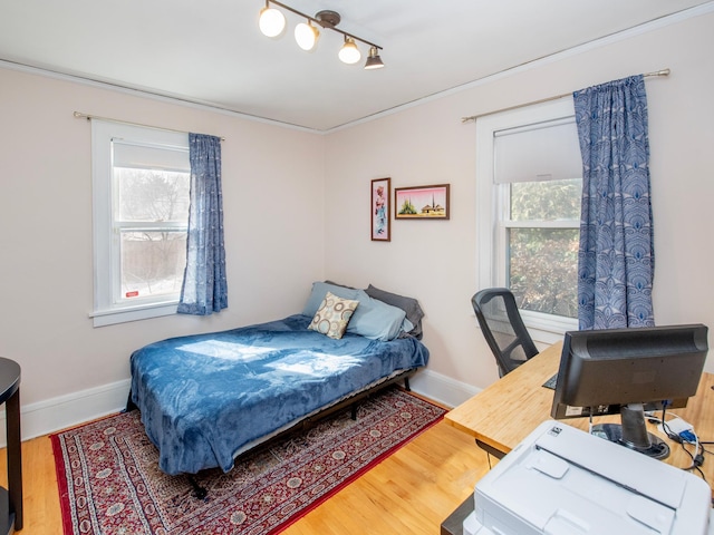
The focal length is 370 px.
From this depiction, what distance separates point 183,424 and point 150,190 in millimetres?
1967

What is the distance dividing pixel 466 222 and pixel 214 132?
2.29 meters

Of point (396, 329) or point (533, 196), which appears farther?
point (396, 329)

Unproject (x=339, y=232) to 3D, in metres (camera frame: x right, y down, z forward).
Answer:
(-0.18, -0.37, 3.97)

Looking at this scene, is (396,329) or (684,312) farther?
(396,329)

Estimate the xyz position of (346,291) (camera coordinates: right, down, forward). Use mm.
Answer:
(-101, 229, 3570)

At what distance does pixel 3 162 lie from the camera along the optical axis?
94.0 inches

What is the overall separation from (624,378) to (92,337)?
323cm

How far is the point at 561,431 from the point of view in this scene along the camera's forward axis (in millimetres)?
1102

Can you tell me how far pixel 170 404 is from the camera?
207cm

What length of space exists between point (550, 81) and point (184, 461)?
9.88 feet

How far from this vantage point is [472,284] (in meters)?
2.82

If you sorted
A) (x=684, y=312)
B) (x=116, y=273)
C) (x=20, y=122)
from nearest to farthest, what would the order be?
(x=684, y=312)
(x=20, y=122)
(x=116, y=273)

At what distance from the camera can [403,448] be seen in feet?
7.97

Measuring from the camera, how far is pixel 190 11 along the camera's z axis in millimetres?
1805

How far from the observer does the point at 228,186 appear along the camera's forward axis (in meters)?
3.39

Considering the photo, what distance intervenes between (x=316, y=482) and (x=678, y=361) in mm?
1818

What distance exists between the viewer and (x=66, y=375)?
2686mm

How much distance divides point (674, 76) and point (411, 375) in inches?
101

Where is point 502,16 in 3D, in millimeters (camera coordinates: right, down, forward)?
(727, -1255, 1866)

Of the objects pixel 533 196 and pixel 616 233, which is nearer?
pixel 616 233

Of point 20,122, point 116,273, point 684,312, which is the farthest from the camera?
point 116,273

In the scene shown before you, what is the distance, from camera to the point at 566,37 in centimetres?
209
